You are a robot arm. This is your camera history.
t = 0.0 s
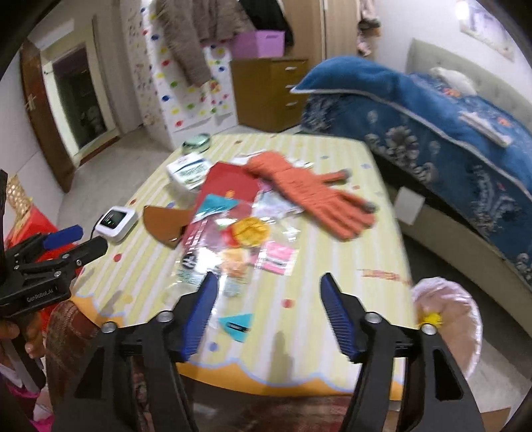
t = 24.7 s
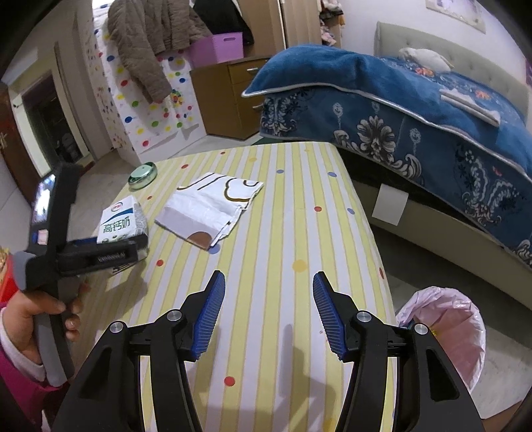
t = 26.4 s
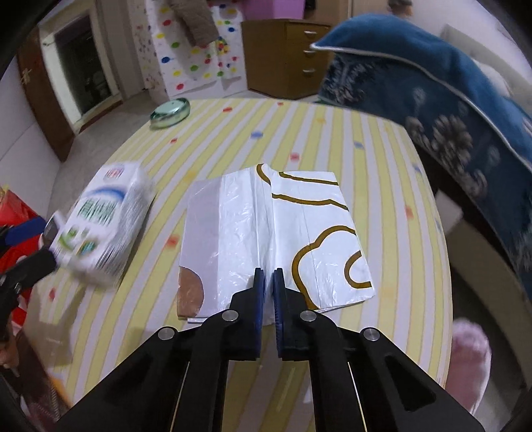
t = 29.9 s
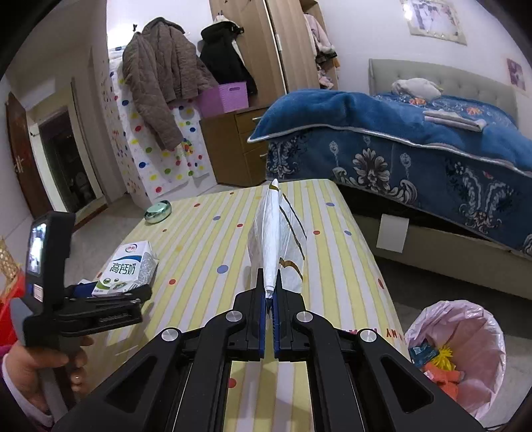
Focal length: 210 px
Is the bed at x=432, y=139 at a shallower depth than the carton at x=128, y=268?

No.

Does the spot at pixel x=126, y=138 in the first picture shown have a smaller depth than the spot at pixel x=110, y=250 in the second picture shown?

No.

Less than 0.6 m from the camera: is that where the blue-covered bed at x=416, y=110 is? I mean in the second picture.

Yes.

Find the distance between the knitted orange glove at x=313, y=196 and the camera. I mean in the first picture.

Approximately 0.265 m.

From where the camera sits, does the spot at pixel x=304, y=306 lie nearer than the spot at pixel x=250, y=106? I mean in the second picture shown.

Yes.

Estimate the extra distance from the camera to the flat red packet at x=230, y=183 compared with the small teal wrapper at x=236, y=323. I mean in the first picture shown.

Approximately 0.093 m.

